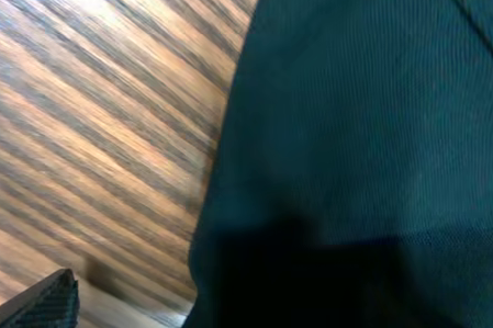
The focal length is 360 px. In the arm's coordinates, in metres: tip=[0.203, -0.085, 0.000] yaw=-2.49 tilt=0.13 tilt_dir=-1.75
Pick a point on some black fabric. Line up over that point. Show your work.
Black fabric: at (394, 155)
Spot straight below the gripper: (214, 258)
Gap right in the picture ≈ 0.051 m
Gap up in the picture ≈ 0.033 m
Picture right, in the arm's axes = (cos(yaw), sin(yaw)) = (cos(-2.49), sin(-2.49)) = (-0.795, -0.606)
Picture up, in the arm's axes = (-sin(yaw), cos(yaw)) = (0.606, -0.795)
Move = gap right · picture right + gap up · picture up = 0.051 · (-0.795, -0.606) + 0.033 · (0.606, -0.795) = (-0.021, -0.057) m
Target = tip + move = (0.203, -0.085) + (-0.021, -0.057) = (0.182, -0.142) m
Distance to move = √((-0.021)² + (-0.057)²) = 0.061 m
Already lined up (within 0.02 m)? 0.061 ≥ 0.02, so no
